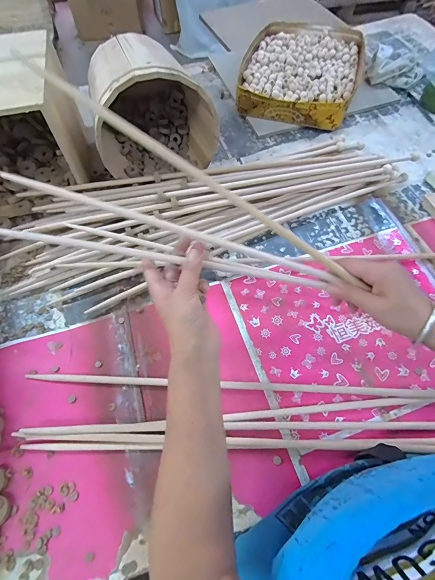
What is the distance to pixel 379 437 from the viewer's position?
427 mm

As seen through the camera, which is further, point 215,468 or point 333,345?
point 333,345

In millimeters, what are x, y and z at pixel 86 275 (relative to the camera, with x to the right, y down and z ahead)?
(-244, -27, 564)

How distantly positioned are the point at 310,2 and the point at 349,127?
1.122 metres

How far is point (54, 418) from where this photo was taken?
43.9cm

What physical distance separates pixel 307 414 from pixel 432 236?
0.431 meters

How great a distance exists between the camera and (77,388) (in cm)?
46.6

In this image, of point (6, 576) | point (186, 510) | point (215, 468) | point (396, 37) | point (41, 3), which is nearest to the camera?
point (186, 510)

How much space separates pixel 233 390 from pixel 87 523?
0.251 meters

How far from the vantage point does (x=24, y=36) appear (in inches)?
22.56

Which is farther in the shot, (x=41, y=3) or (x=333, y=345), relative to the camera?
(x=41, y=3)

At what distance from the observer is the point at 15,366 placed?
0.479m

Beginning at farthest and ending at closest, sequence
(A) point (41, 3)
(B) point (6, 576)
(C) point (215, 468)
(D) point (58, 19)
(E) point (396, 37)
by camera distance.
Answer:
1. (D) point (58, 19)
2. (A) point (41, 3)
3. (E) point (396, 37)
4. (B) point (6, 576)
5. (C) point (215, 468)

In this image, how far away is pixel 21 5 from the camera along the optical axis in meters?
1.835

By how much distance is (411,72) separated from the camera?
0.788 metres

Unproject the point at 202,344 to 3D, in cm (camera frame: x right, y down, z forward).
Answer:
(-1.6, 5.9, 33.0)

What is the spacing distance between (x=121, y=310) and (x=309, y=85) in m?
0.727

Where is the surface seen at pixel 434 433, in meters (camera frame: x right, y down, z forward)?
(0.306, 0.202, 0.427)

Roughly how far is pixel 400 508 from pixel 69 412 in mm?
418

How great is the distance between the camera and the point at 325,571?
0.674 ft

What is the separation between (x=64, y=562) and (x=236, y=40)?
6.387 feet

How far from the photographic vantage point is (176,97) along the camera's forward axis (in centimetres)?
67.0
